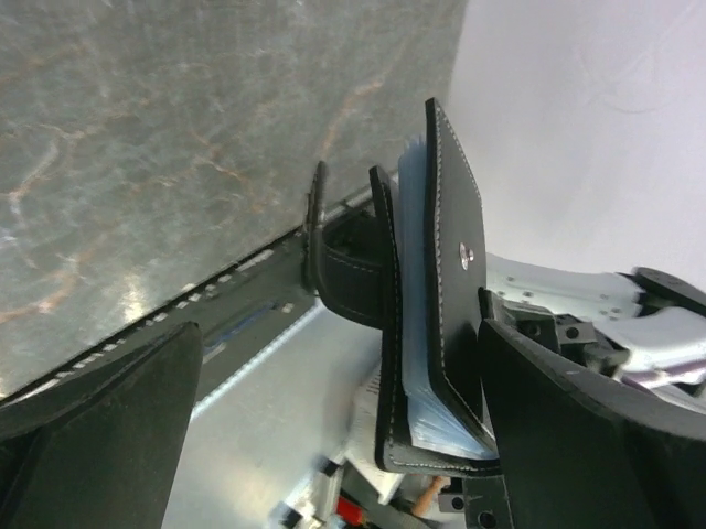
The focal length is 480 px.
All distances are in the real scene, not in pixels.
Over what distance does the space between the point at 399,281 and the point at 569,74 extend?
2.077 feet

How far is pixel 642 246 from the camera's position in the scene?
692mm

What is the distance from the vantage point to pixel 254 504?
0.616m

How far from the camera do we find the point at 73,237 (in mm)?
257

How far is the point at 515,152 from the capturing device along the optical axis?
2.386 ft

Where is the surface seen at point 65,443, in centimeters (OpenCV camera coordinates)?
(-4.6, 2.9, 7.4)

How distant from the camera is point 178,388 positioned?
125 millimetres

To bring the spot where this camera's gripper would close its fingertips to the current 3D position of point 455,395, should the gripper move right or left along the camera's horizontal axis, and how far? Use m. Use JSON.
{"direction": "right", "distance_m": 0.031}

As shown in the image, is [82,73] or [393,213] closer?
[393,213]

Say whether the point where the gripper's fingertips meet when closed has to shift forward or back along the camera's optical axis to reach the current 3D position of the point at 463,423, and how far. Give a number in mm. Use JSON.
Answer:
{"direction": "back", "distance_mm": 21}

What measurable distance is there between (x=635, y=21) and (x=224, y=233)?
0.570 meters

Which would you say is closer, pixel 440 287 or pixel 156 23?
pixel 440 287

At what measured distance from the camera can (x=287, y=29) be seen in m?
0.348

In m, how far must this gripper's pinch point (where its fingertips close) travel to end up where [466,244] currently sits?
0.052

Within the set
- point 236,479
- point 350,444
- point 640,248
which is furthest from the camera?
point 350,444

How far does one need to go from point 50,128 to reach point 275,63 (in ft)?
0.571

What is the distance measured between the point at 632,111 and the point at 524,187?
173 millimetres

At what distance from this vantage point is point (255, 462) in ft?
1.877

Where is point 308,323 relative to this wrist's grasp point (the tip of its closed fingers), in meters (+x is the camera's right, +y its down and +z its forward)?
(-0.048, 0.050, 0.412)

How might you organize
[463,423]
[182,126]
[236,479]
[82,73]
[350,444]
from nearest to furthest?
1. [463,423]
2. [82,73]
3. [182,126]
4. [236,479]
5. [350,444]

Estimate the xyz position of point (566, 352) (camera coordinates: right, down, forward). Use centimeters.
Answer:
(10.5, 4.3, 23.6)

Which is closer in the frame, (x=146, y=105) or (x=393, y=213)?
(x=393, y=213)

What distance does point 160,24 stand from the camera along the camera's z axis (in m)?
0.257

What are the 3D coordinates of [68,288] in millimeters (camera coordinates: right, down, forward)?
(-161, 13, 265)

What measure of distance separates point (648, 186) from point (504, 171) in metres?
0.195

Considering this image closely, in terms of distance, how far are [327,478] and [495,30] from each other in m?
0.758

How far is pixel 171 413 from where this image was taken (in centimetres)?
12.0
